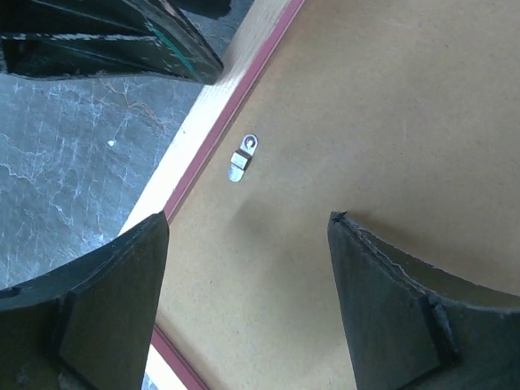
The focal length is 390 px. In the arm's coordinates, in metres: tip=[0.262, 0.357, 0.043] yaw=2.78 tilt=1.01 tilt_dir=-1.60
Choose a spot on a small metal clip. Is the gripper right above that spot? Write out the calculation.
Small metal clip: at (244, 154)
Where the gripper would land: (272, 217)
Gap right in the picture ≈ -0.013 m
Gap up in the picture ≈ 0.028 m
Picture right, in the arm's axes = (cos(yaw), sin(yaw)) = (cos(2.78), sin(2.78)) = (-0.935, 0.354)
Picture up, in the arm's axes = (-sin(yaw), cos(yaw)) = (-0.354, -0.935)
Move = gap right · picture right + gap up · picture up = -0.013 · (-0.935, 0.354) + 0.028 · (-0.354, -0.935) = (0.002, -0.031) m
Target = tip + move = (0.262, 0.357) + (0.002, -0.031) = (0.264, 0.326) m
Distance to move = √(0.002² + (-0.031)²) = 0.031 m
Lined up (within 0.02 m)? 0.031 ≥ 0.02, so no
